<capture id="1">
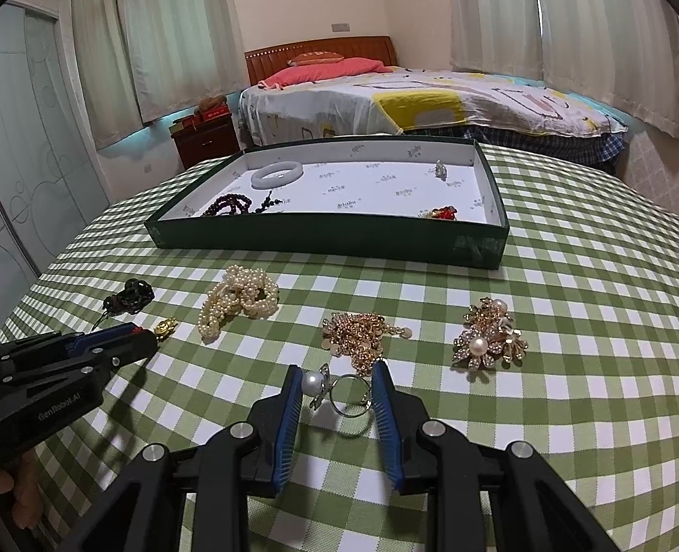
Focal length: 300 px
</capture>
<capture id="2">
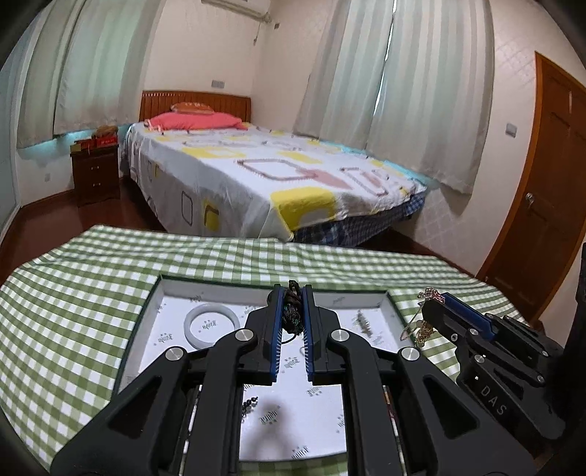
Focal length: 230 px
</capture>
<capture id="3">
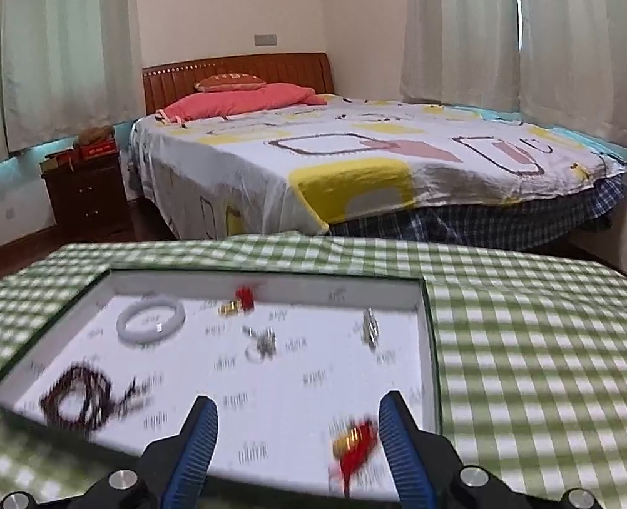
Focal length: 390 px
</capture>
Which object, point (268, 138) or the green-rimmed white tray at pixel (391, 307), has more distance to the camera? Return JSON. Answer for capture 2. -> {"answer": "point (268, 138)"}
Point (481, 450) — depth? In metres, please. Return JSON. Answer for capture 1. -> {"answer_m": 0.063}
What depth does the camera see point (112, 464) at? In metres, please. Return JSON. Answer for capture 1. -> {"answer_m": 0.106}
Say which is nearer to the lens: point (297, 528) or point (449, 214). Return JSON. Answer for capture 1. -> {"answer": "point (297, 528)"}
